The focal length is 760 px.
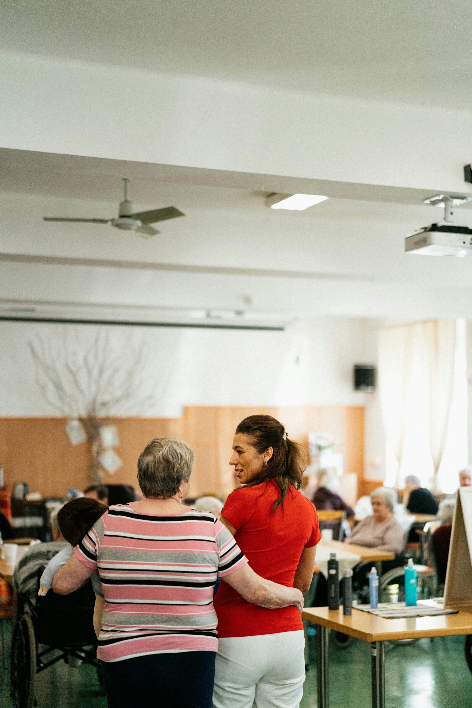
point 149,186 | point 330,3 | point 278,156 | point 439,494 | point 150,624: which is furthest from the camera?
point 439,494

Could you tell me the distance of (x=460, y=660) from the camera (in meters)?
5.79

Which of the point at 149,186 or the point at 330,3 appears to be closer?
the point at 330,3

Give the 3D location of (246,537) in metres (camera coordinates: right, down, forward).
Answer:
(0.03, 0.61, 2.51)

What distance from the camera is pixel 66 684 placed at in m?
5.24

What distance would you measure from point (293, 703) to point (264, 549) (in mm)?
532

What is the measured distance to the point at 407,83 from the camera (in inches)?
164

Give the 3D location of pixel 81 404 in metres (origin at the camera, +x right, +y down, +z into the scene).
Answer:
(-2.52, 0.82, 12.33)

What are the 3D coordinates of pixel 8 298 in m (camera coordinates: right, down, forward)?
(-2.53, -0.62, 8.41)

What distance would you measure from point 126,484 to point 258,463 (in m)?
9.36

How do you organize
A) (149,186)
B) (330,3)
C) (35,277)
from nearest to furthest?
(330,3) < (149,186) < (35,277)

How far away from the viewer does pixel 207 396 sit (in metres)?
13.3

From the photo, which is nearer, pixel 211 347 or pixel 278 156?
pixel 278 156

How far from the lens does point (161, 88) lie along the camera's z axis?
405 centimetres

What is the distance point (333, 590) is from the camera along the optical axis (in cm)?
407

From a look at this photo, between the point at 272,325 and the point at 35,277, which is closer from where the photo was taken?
the point at 35,277

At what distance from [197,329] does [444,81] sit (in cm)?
943

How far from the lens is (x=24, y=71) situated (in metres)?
3.83

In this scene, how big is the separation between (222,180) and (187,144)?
37 centimetres

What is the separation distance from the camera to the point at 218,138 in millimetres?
4148

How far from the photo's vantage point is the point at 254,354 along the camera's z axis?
1362cm

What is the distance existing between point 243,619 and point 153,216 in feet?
11.5

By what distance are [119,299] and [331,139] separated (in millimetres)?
5044
